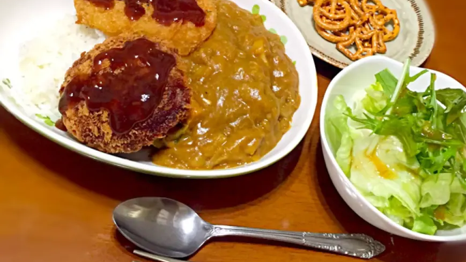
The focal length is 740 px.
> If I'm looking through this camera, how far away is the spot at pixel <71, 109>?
around 47.0 cm
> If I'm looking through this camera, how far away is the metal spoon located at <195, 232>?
around 47.5 cm
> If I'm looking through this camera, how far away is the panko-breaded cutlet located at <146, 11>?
around 53.3 cm
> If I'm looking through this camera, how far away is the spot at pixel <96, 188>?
around 48.9 cm
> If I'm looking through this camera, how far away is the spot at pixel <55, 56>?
around 52.9 cm
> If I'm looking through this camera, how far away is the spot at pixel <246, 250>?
around 48.2 cm
